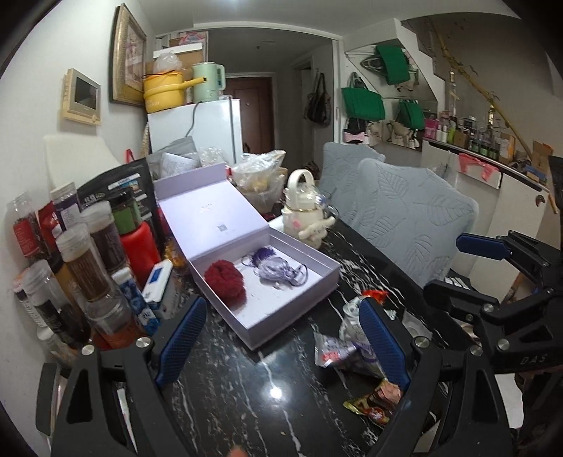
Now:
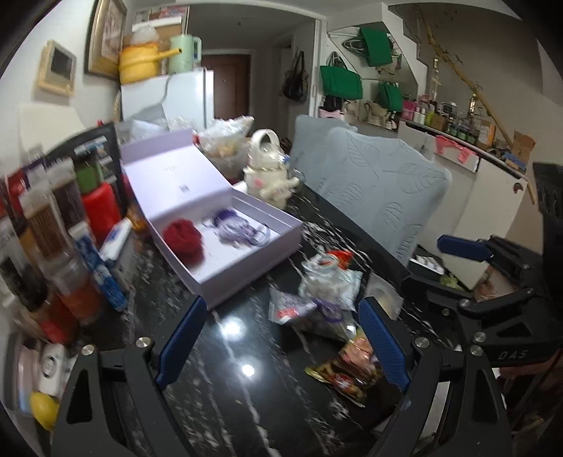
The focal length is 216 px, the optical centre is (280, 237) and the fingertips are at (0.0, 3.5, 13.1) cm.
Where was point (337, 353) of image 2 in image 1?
[373, 390]
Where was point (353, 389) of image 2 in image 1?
[385, 420]
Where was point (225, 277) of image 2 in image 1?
[268, 320]
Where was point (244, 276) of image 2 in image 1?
[286, 318]
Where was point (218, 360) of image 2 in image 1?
[263, 397]
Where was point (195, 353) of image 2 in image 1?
[241, 390]
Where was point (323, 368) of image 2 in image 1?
[359, 403]
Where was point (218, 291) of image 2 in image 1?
[263, 333]
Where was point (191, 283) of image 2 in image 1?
[235, 325]
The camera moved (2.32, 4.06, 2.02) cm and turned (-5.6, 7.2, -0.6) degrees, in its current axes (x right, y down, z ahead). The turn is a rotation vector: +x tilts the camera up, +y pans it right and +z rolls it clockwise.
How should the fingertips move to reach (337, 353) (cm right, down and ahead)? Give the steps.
In image 1: (373, 390)
Lens distortion: too large to triangulate
Estimated depth ≈ 25.2 cm
Right of the camera ≈ 7.6 cm
Down from the camera ≈ 15.5 cm
From the fingertips = (right, down, depth) - fingertips = (7.6, 15.5, 25.2) - (0.0, 3.5, 13.1) = (7.6, 12.0, 12.1) cm
Would the fingertips close on that exact spot? no
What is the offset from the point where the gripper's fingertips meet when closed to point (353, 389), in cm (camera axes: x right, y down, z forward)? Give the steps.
In image 1: (385, 420)
Lens distortion: too large to triangulate
Estimated depth ≈ 18.9 cm
Right of the camera ≈ 8.3 cm
Down from the camera ≈ 17.1 cm
From the fingertips = (right, down, depth) - fingertips = (8.3, 17.1, 18.9) - (0.0, 3.5, 13.1) = (8.3, 13.6, 5.8) cm
Would the fingertips close on that exact spot? no
